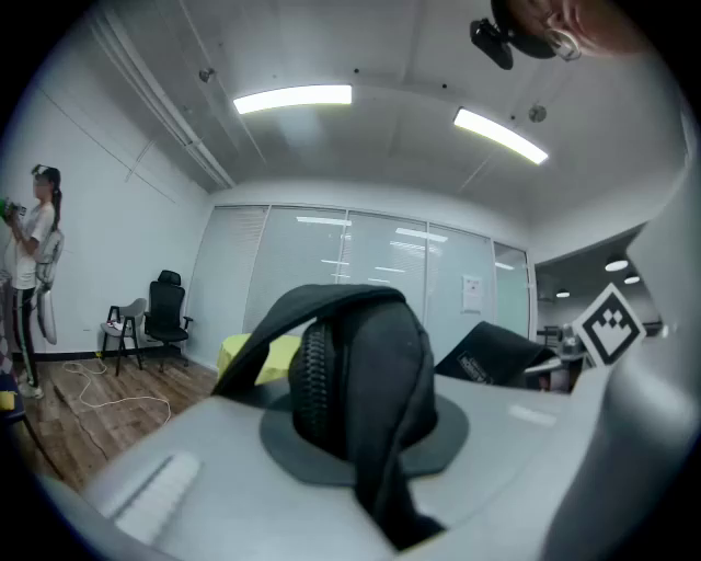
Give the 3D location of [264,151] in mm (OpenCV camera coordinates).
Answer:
(-1576, -2310, 2312)

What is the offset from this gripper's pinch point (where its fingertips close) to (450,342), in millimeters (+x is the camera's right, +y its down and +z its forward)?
(1240, 737, 1744)

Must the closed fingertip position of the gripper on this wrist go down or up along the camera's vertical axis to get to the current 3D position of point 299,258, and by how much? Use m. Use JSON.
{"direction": "up", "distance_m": 0.334}

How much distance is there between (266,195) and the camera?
2169 mm

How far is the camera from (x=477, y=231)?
215.5 cm

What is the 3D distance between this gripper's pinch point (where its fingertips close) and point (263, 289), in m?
2.112

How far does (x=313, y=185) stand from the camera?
2216mm

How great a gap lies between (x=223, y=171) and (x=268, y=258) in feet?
5.298

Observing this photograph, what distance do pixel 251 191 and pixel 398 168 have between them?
93.63 inches

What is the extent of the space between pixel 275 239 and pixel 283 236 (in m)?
0.112

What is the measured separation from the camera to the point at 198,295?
184.8 cm

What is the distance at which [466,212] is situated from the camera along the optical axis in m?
2.233

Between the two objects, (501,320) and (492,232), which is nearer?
(501,320)

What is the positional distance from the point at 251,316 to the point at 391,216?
2234 millimetres

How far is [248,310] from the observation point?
1845 mm

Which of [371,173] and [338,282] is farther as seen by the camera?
[371,173]

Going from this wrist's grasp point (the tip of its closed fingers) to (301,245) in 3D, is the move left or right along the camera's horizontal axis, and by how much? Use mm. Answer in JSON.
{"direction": "left", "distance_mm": 656}

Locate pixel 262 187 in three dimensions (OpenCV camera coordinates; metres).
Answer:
(-1.408, -1.447, 2.198)

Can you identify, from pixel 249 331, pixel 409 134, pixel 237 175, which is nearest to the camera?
pixel 249 331

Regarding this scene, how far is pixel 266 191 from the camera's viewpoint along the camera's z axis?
7.173 feet

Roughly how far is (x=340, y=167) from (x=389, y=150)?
90.0 cm

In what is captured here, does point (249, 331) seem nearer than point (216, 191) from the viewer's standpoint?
Yes

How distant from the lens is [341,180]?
2247 millimetres

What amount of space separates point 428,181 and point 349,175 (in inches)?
50.32

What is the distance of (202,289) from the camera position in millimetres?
1866

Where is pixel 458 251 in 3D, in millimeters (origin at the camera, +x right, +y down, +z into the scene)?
(1502, -413, 2100)

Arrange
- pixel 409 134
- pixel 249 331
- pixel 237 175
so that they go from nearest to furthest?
pixel 249 331 → pixel 409 134 → pixel 237 175
